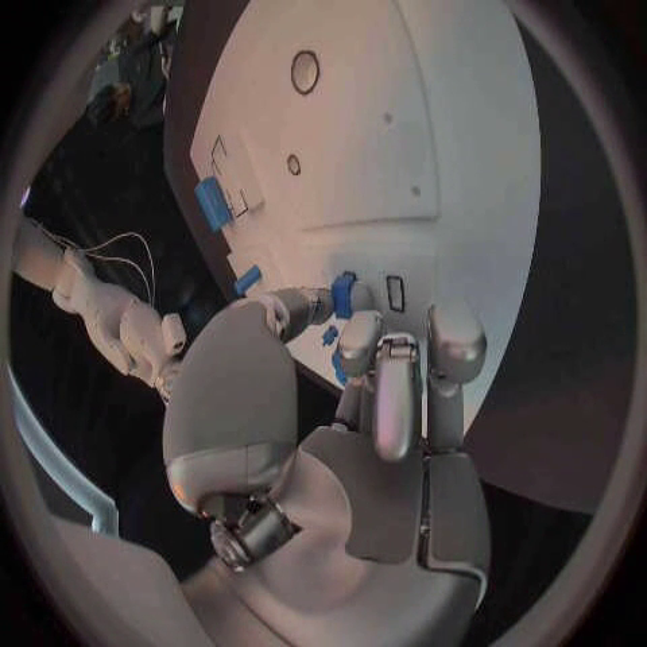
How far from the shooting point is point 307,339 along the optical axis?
28.7cm

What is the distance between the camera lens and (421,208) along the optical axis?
0.08 metres

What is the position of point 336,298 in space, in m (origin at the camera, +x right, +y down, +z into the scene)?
(0.007, -0.015, 0.132)

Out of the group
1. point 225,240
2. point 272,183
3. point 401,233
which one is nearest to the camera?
point 401,233

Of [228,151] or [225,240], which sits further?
[225,240]

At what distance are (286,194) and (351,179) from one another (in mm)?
65

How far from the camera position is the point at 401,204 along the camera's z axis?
8.3 centimetres

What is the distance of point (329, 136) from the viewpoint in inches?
3.32

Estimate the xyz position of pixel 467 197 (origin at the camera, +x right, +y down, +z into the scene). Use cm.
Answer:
(6.7, -4.8, 6.4)

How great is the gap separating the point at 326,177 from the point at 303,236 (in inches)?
2.27

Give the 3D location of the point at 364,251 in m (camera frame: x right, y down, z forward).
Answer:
(0.026, -0.040, 0.120)

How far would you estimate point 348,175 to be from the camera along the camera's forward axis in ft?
0.30

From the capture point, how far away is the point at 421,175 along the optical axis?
2.73 inches

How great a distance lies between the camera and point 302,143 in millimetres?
97

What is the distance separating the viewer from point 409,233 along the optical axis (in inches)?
3.72

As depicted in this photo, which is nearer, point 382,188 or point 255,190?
point 382,188

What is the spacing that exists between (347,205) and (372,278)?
1.74 inches

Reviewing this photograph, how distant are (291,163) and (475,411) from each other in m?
0.23

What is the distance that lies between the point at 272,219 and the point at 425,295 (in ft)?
0.49

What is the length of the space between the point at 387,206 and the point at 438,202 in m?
0.03

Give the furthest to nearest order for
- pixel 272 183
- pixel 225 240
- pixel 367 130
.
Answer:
1. pixel 225 240
2. pixel 272 183
3. pixel 367 130

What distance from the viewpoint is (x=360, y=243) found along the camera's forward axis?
119 millimetres

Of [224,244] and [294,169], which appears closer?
[294,169]
